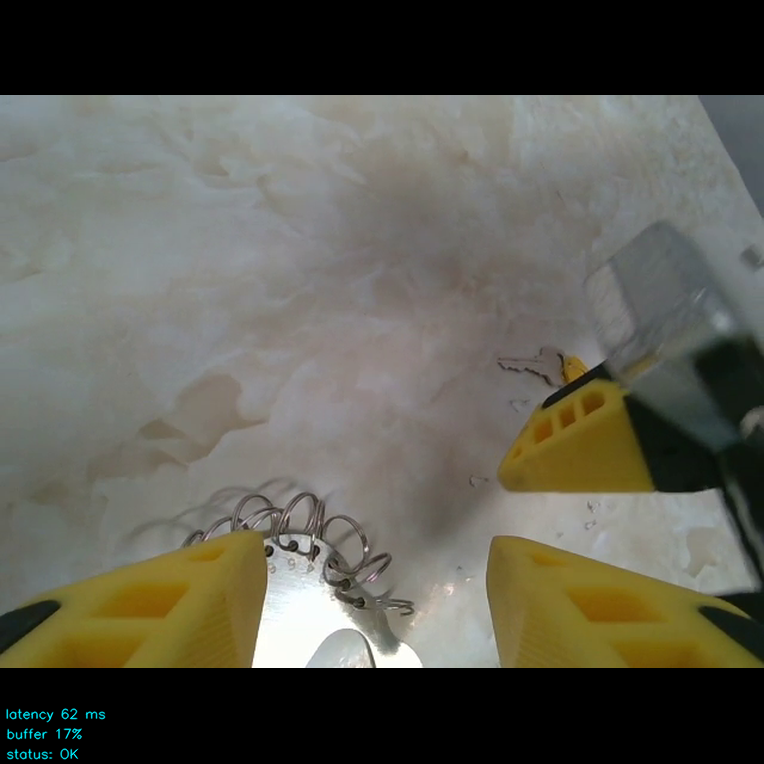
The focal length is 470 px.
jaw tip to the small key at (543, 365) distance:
20.5cm
